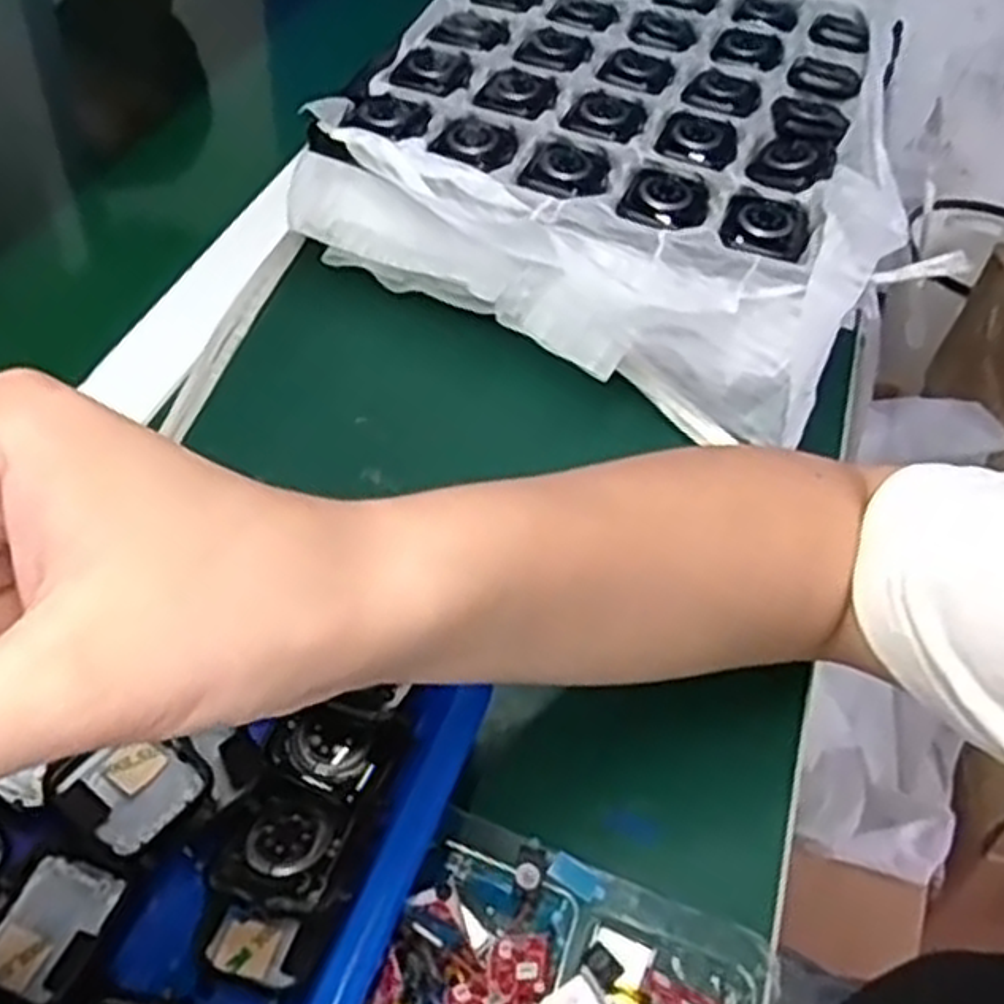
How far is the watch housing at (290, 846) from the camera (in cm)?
29.8
